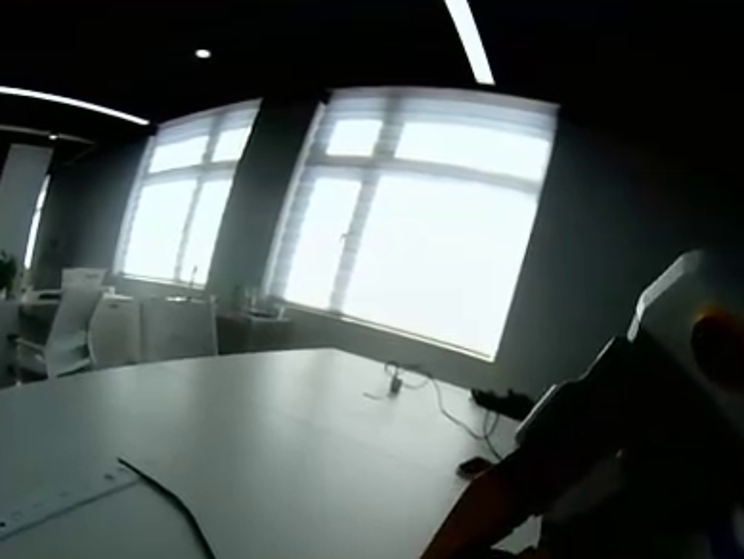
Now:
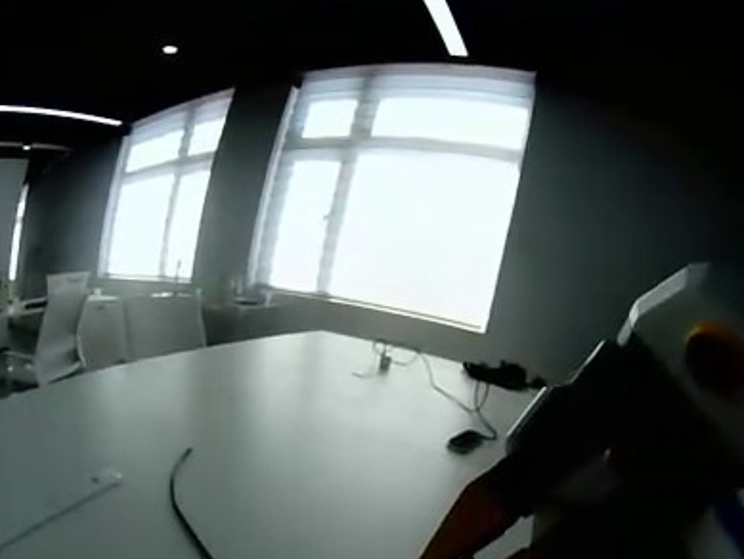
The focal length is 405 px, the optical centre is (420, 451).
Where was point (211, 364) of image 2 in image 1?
[222, 372]
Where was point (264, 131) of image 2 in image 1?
[289, 144]
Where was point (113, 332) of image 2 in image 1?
[126, 331]
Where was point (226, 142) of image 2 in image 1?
[250, 152]
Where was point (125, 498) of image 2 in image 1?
[136, 497]
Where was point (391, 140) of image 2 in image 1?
[413, 164]
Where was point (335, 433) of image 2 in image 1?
[345, 450]
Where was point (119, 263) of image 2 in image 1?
[135, 263]
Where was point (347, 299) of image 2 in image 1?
[360, 319]
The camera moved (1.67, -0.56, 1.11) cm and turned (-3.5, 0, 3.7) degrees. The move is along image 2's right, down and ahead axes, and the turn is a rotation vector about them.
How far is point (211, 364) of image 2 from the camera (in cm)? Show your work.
Match in image 1: (222, 372)
Lens distortion: too large to triangulate
Depth ~ 111.5 cm
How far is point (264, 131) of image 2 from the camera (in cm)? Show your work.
Match in image 1: (289, 144)
Lens distortion: too large to triangulate
Depth ~ 229.1 cm
